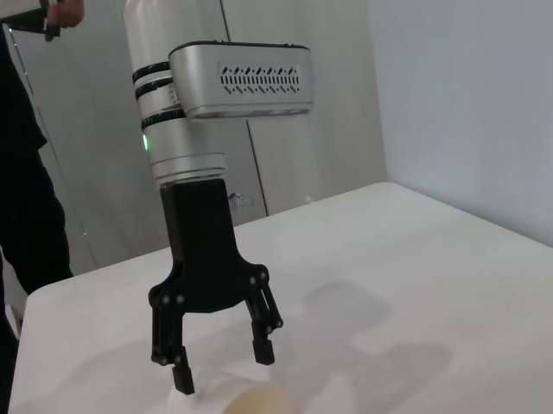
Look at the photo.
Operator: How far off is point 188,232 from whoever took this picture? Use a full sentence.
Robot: From the viewpoint of this photo, point 188,232 is 35.4 cm away.
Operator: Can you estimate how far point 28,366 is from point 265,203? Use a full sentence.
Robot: The actual distance between point 265,203 and point 28,366 is close to 162.7 cm.
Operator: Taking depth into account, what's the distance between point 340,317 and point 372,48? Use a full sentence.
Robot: Between point 340,317 and point 372,48, the distance is 51.4 cm.
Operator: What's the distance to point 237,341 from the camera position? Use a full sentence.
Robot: Measured from the camera, point 237,341 is 54.6 cm away.
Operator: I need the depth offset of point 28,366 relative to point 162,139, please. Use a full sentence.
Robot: The offset in depth of point 28,366 relative to point 162,139 is 21.2 cm.
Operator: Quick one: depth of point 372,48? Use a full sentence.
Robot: Along the camera's viewing axis, point 372,48 is 88.4 cm out.
